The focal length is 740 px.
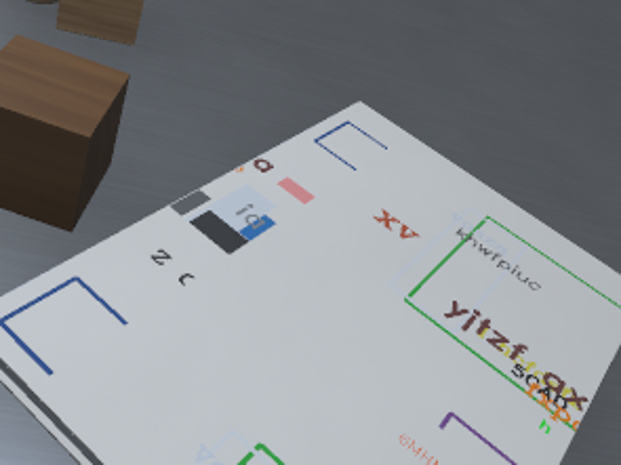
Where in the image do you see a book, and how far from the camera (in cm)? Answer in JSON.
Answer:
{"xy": [321, 365], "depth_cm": 21.5}

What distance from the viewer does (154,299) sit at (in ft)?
0.689

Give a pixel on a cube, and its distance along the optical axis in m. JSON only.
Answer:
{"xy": [38, 131], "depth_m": 0.206}

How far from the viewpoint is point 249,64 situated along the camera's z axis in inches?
13.55

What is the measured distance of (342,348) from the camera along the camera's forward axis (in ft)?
0.729

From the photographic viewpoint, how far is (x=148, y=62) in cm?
31.7

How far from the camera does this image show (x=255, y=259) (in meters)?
0.237

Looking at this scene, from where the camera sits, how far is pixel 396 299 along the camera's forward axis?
24.6 centimetres

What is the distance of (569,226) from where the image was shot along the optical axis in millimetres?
334
